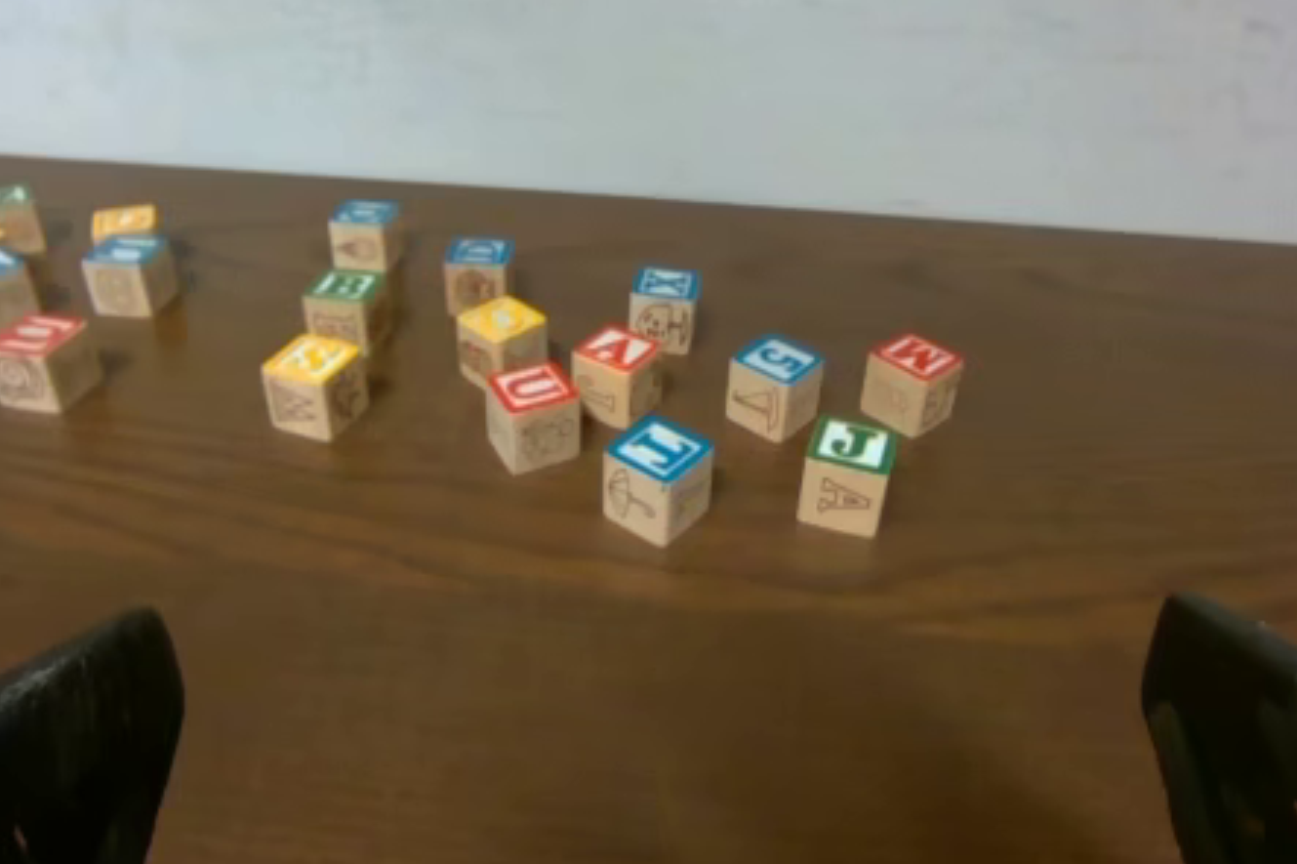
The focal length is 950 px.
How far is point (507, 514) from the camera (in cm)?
35.7
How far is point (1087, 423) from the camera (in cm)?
42.2
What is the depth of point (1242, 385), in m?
0.454
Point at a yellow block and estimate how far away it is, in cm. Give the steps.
Position in the image: (314, 355)
Edges: (270, 358), (355, 358)
Size in the image = 355 − 270 = 85 px
Real size ≈ 3.5 cm
Distance = focal length × real size / size in the image = 950 × 3.5 / 85 = 39.1 cm
